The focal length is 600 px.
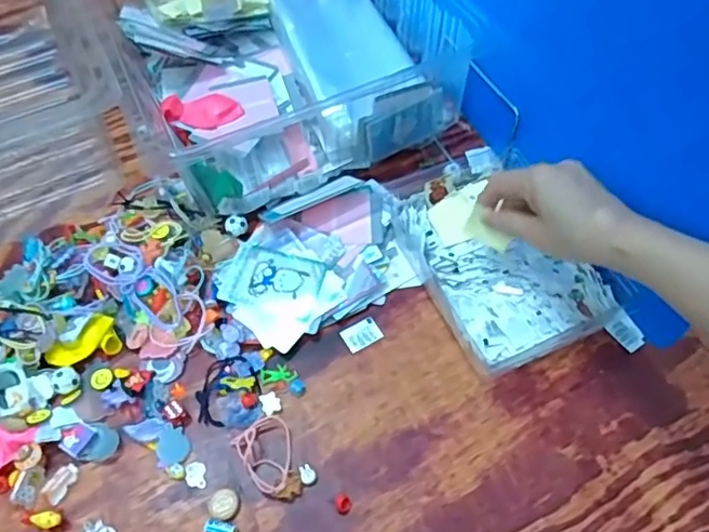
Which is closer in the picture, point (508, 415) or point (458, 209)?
point (508, 415)

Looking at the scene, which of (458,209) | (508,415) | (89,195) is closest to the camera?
(508,415)

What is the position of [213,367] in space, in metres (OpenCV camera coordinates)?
(-0.124, 0.089, 0.532)

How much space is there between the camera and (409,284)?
579 mm

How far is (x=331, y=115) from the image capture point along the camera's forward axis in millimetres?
629

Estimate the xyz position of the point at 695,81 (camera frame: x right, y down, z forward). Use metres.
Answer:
(0.262, -0.142, 0.464)

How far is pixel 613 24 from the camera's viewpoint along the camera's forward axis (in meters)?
0.52

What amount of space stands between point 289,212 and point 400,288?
0.14 metres

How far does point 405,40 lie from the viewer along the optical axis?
709mm

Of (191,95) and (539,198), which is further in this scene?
(191,95)

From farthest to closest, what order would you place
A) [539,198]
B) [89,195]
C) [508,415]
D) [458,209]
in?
[89,195] → [458,209] → [508,415] → [539,198]

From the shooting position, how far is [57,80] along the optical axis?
762 mm

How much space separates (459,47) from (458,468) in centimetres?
41.0

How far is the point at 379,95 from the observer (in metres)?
0.59

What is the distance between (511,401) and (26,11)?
831 mm

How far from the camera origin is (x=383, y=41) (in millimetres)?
729

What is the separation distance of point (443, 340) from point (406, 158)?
23.5cm

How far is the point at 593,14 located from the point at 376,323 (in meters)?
0.33

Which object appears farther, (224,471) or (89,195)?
(89,195)

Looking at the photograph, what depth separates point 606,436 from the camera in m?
0.49

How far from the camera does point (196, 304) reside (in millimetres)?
556

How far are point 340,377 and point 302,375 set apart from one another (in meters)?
0.03

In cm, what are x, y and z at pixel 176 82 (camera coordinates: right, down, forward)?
(-19.6, -20.2, 66.6)
